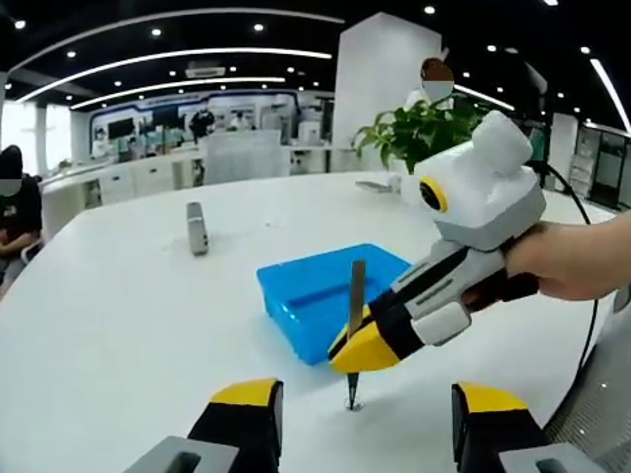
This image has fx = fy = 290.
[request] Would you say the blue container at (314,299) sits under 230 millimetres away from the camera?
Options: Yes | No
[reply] No
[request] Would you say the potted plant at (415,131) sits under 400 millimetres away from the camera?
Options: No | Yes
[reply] No
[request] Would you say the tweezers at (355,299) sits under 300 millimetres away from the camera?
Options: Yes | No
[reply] Yes
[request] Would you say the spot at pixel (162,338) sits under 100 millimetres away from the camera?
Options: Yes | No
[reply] No
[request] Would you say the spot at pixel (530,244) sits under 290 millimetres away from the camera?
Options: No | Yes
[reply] Yes
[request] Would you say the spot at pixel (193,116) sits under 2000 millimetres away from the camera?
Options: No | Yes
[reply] No
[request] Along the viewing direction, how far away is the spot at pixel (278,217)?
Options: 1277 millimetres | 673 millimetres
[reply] 673 millimetres
